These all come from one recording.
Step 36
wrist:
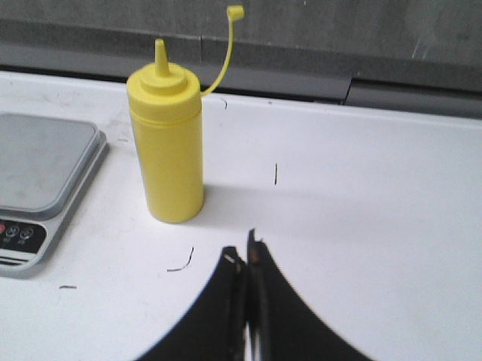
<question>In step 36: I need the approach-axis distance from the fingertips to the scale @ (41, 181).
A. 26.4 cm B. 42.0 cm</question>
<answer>A</answer>
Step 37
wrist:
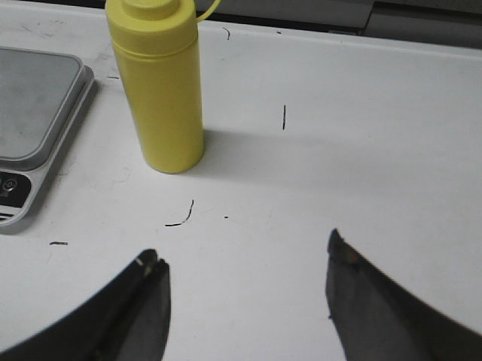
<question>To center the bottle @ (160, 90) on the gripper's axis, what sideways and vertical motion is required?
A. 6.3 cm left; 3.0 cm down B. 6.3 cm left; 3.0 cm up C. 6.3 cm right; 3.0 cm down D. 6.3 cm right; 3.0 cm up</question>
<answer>B</answer>
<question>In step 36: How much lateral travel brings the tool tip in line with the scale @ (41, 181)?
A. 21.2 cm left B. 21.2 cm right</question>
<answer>A</answer>
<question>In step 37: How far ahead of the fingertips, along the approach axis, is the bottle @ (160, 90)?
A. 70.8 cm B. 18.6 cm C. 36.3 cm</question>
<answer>B</answer>
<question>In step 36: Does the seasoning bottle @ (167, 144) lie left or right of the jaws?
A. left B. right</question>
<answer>A</answer>
